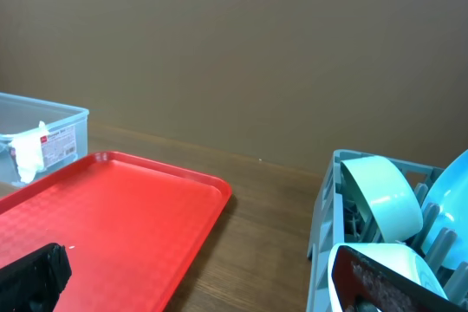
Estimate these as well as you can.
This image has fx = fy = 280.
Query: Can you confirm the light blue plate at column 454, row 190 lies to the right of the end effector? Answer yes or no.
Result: Yes.
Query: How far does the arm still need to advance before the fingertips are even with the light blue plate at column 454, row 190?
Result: 23.8cm.
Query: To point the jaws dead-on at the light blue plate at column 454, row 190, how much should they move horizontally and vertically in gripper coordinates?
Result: Right 32.8cm; down 11.8cm.
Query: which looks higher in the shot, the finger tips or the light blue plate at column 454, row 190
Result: The light blue plate at column 454, row 190.
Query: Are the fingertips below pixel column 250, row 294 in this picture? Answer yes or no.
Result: No.
